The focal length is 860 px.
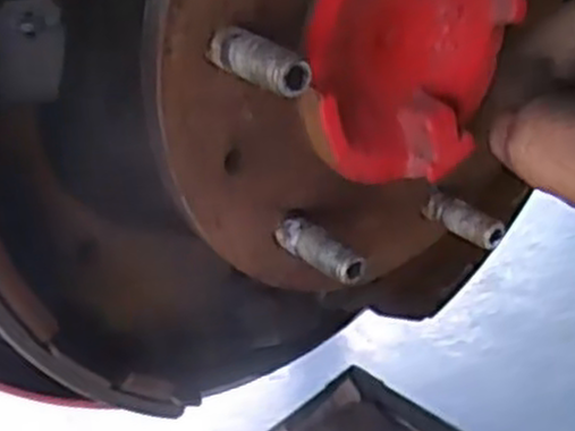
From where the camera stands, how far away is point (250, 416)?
2110 mm

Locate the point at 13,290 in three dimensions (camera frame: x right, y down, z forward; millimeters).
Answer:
(-75, 21, 244)

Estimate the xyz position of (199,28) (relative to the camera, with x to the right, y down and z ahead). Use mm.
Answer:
(-23, -49, 230)

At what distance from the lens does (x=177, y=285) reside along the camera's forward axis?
0.312m

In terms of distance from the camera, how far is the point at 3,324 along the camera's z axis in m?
0.248

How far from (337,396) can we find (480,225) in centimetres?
71.8

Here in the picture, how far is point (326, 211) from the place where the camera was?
0.291 m

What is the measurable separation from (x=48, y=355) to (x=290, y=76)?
0.374ft

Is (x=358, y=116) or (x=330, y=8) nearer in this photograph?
(x=330, y=8)

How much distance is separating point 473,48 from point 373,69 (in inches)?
1.59

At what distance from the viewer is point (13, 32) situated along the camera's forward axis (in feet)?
0.739

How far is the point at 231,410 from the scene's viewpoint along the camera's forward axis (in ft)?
7.132

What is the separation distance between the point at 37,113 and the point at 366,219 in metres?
0.116

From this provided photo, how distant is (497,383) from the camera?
2094 millimetres

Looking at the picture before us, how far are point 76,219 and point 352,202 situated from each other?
0.301ft

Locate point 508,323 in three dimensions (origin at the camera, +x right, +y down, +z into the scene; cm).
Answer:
(62.9, 30.7, 238.8)

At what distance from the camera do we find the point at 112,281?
298mm

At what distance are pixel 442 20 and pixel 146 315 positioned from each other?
146 millimetres

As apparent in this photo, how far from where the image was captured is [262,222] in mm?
273

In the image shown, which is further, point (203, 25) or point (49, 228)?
point (49, 228)
